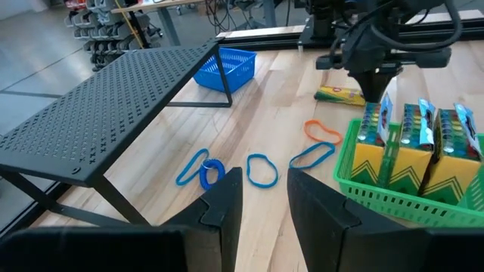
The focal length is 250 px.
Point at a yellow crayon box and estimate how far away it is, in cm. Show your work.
Position in the image: (372, 138)
Edge pixels: (357, 138), (385, 141)
Size in the image = √((385 - 357)² + (141 - 138)²) = 28 px
Actual size ≈ 2.6 cm
Distance = focal length · actual size / size in the image = 250 · 2.6 / 28 = 23.2 cm
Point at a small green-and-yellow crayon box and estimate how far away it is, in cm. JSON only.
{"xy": [416, 138], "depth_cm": 22.7}
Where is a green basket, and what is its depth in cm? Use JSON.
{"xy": [429, 212], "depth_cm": 23.9}
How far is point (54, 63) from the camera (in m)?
3.765
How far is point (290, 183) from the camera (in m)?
0.100
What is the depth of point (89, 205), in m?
0.398
